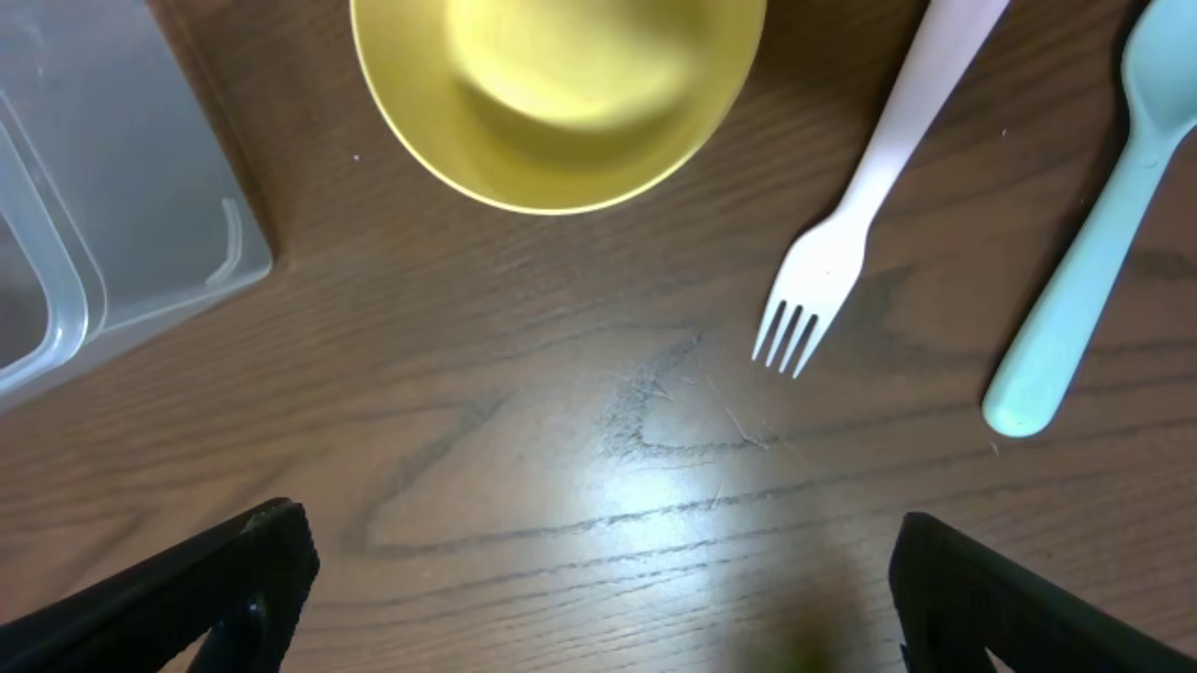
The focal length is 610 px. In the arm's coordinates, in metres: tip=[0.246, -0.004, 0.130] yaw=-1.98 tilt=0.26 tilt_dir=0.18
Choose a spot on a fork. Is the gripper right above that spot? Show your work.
Fork: at (851, 223)
Where the gripper would land: (650, 347)
Error right in the image ≈ 0.068 m
Error up in the image ≈ 0.048 m
Image right, in the arm's axes = (cos(yaw), sin(yaw)) = (cos(-1.98), sin(-1.98)) = (-0.398, -0.917)
Image up, in the arm's axes = (-sin(yaw), cos(yaw)) = (0.917, -0.398)
Move = error right × image right + error up × image up = 0.068 × (-0.398, -0.917) + 0.048 × (0.917, -0.398) = (0.017, -0.081) m
Goal = tip + move = (0.246, -0.004) + (0.017, -0.081) = (0.263, -0.085) m
Length of the move = √(0.017² + (-0.081)²) = 0.083 m
Lined up (within 0.02 m)? 0.083 ≥ 0.02, so no
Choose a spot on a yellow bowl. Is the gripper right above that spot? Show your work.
Yellow bowl: at (558, 94)
Where the gripper would land: (650, 347)
Error right in the image ≈ -0.034 m
Error up in the image ≈ 0.092 m
Image right, in the arm's axes = (cos(yaw), sin(yaw)) = (cos(-1.98), sin(-1.98)) = (-0.398, -0.917)
Image up, in the arm's axes = (-sin(yaw), cos(yaw)) = (0.917, -0.398)
Move = error right × image right + error up × image up = -0.034 × (-0.398, -0.917) + 0.092 × (0.917, -0.398) = (0.098, -0.005) m
Goal = tip + move = (0.246, -0.004) + (0.098, -0.005) = (0.344, -0.009) m
Length of the move = √(0.098² + (-0.005)²) = 0.098 m
Lined up (within 0.02 m)? 0.098 ≥ 0.02, so no
